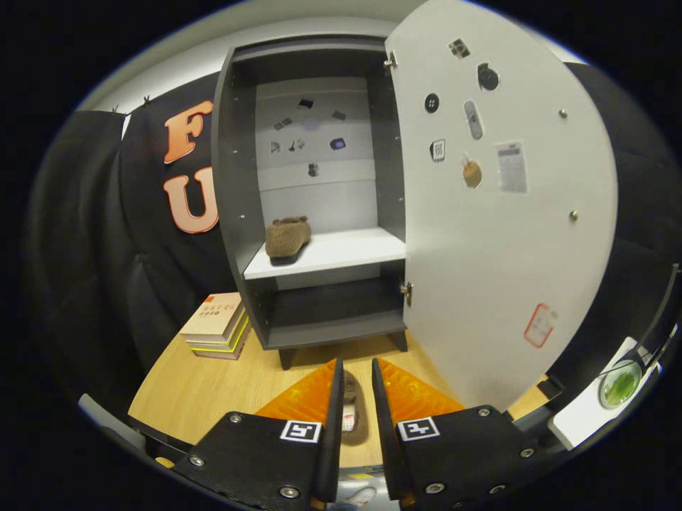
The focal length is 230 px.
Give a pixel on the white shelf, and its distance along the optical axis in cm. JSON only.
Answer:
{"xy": [347, 252], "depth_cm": 49.6}

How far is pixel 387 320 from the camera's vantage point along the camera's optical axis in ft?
1.613

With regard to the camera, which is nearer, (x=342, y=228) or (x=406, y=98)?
(x=406, y=98)

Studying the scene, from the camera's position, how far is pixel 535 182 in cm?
14.3

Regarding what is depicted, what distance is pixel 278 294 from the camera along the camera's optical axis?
2.155 ft

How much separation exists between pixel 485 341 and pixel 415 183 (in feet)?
0.981

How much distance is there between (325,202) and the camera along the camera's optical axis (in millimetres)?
669

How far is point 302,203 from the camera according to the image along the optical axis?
659 millimetres

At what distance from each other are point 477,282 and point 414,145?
26.8 centimetres

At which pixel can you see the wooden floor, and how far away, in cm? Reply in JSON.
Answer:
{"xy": [212, 397], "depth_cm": 38.0}

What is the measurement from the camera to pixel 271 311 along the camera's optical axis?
1.795ft

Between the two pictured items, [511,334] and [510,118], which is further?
[511,334]

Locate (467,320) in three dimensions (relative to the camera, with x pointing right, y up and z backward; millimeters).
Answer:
(172, -101, -274)

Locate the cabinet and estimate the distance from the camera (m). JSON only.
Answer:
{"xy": [240, 213], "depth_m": 0.451}

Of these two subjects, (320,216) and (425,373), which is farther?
(320,216)

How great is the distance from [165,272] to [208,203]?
0.387 metres

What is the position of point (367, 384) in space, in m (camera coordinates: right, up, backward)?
(0.054, -0.316, -0.425)

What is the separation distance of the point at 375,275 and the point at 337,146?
472 mm

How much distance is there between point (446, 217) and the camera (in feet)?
0.974

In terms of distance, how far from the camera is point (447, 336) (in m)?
0.321
